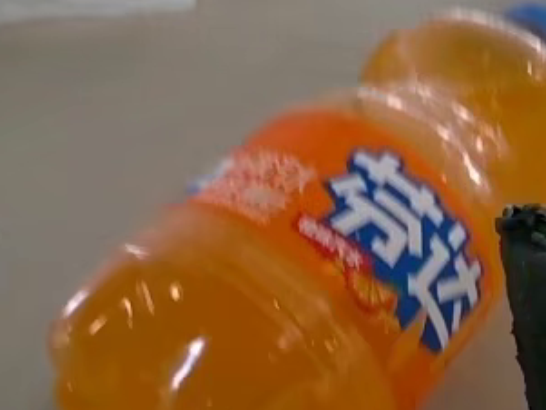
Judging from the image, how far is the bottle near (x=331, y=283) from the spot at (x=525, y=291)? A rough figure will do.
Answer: 0.03m
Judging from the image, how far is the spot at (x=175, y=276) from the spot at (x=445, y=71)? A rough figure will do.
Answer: 0.09m
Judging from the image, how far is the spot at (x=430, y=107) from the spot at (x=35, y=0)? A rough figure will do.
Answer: 0.16m
